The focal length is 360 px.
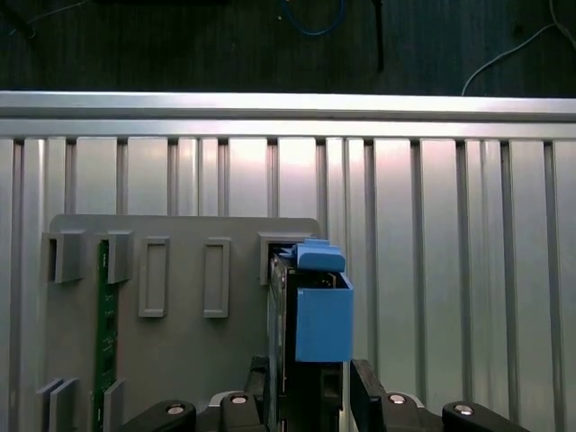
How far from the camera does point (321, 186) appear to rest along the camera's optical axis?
0.292m

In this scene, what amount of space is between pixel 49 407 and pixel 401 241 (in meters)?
0.286

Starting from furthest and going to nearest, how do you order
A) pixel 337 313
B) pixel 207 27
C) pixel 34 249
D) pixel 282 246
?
pixel 207 27 > pixel 34 249 > pixel 282 246 > pixel 337 313

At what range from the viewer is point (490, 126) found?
0.990 feet

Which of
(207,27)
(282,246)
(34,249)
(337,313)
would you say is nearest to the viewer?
(337,313)

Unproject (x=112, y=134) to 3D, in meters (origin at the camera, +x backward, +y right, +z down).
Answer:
(-0.280, -0.140, -0.068)

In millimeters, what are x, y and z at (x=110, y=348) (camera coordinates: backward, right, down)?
(-256, -129, 93)

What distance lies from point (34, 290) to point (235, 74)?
988mm

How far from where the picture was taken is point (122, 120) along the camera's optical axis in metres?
0.282

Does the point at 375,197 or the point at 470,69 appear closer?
the point at 375,197

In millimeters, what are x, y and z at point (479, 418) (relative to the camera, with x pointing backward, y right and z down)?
(-97, 53, 54)

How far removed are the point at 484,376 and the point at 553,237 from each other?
0.436 ft

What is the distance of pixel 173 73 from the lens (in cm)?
110.2

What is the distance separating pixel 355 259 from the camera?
0.951 ft

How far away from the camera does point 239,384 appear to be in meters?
0.271

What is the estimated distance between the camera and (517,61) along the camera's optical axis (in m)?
1.192

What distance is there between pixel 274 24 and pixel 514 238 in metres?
1.078

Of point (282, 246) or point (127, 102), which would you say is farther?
point (127, 102)

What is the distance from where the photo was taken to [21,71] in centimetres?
107.2

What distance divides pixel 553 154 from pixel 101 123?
1.246ft

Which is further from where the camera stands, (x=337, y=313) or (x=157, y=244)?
(x=157, y=244)

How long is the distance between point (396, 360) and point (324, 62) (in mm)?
1050

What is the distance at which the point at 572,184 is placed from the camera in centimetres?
30.6
